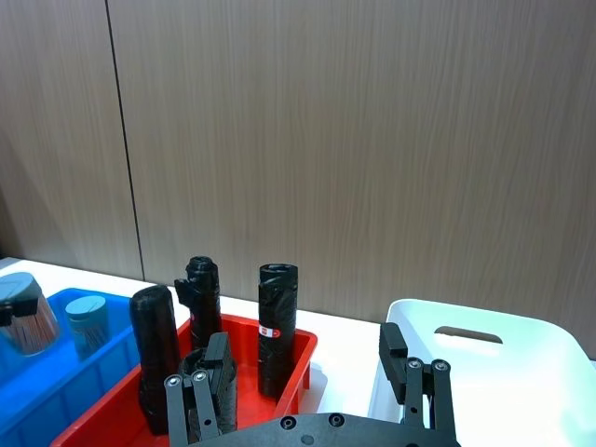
[request] Not the length, the width: how wide is the black roll seen at (277,286)?
a. 42 mm
b. 199 mm
c. 91 mm
d. 435 mm
[reply] a
[request] how long is the black roll seen at (277,286) actually, not in the image
a. 279 mm
b. 95 mm
c. 162 mm
d. 479 mm
[reply] c
[request] Kindly provide the distance between the black roll seen at (277,286) and the red tray seen at (113,423).
a. 761 mm
b. 213 mm
c. 402 mm
[reply] b
